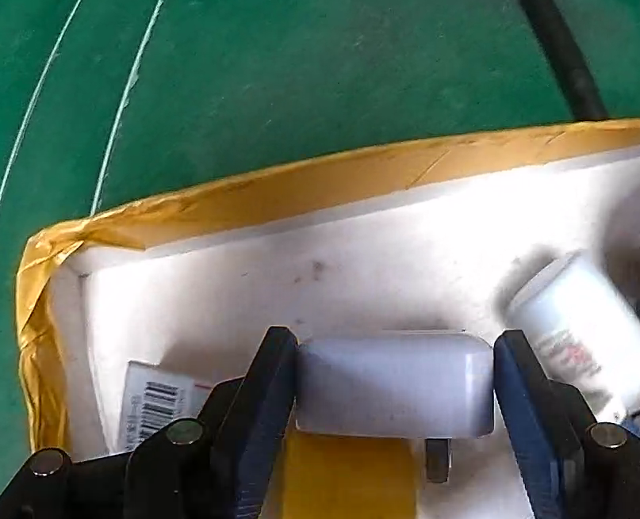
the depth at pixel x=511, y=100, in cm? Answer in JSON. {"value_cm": 20.1}
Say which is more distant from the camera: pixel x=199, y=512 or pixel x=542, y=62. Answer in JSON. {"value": "pixel x=542, y=62"}
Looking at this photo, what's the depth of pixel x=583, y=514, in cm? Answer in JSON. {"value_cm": 6.2}
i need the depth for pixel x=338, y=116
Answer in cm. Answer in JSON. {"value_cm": 18.8}
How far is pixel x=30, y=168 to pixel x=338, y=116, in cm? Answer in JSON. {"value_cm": 12.8}
